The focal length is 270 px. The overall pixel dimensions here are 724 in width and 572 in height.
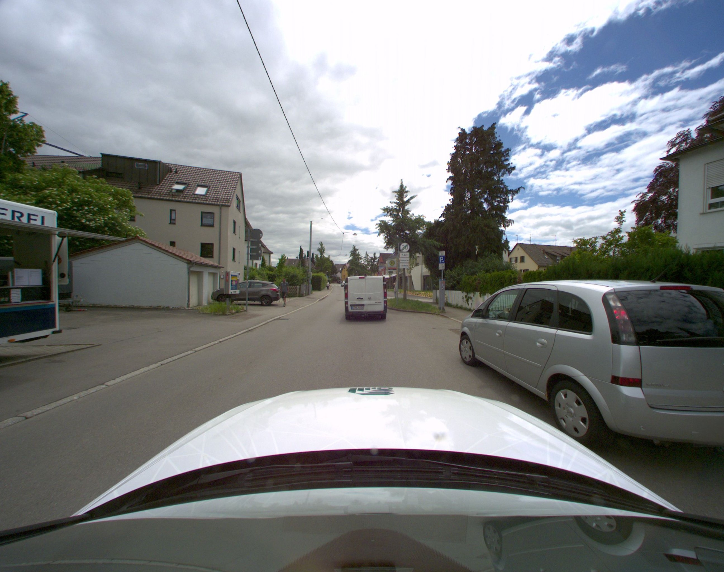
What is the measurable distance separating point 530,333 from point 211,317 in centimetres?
1185

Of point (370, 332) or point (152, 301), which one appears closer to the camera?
point (370, 332)

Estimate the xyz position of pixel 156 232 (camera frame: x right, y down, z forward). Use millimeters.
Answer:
(-18038, -4367, 23146)

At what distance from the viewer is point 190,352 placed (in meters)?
6.21

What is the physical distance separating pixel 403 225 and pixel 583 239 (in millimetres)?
9819

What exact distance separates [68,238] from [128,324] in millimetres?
4778

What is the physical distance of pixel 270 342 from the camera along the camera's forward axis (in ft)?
24.0

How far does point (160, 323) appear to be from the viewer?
9339mm

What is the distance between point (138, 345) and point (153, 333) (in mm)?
1485

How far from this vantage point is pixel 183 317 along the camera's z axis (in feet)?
35.9

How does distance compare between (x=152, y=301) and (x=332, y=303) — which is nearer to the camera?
(x=152, y=301)

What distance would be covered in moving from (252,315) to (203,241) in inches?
618

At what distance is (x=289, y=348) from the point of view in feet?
22.1

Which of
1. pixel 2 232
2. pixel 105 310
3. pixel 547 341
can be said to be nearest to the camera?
pixel 547 341

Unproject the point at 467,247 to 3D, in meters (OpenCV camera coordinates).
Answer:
(7.30, -2.66, 19.71)

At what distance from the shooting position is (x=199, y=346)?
22.3 ft

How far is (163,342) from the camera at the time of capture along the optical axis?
6.88 meters

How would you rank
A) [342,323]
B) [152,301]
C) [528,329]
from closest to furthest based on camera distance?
1. [528,329]
2. [342,323]
3. [152,301]

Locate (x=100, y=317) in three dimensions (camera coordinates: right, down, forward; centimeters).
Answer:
(-1015, 124, 1029)

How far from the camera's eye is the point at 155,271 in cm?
1332

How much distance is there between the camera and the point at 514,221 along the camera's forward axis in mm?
21221

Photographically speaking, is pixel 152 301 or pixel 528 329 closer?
pixel 528 329

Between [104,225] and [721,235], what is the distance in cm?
2628
